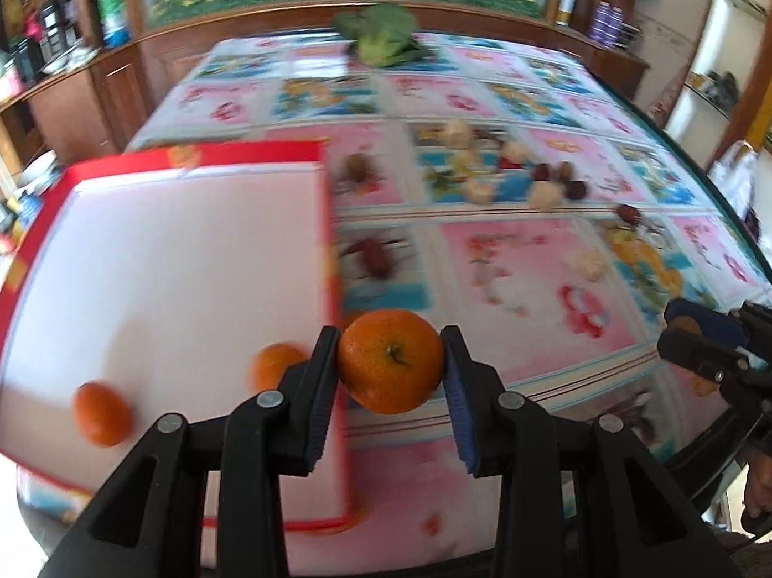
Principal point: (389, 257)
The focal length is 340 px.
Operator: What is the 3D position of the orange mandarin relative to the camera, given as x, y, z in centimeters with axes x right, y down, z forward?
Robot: (0.1, 3.3, 9.4)
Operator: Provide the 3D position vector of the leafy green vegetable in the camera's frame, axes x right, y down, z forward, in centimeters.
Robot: (-0.9, -31.3, 42.0)
